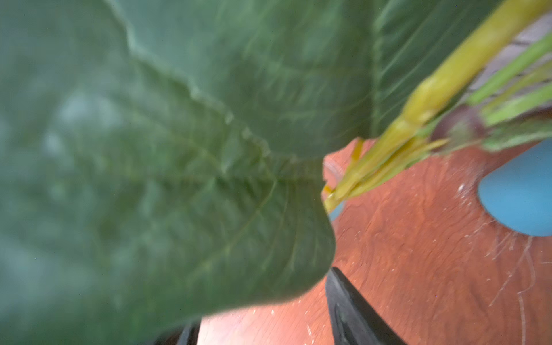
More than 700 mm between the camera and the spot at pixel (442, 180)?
no
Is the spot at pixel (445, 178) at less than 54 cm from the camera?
yes
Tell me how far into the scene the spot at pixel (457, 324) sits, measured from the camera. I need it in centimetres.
approximately 25.0 cm
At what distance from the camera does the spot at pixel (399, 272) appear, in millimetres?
approximately 288 mm
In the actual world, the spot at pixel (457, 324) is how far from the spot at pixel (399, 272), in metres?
approximately 0.074 m
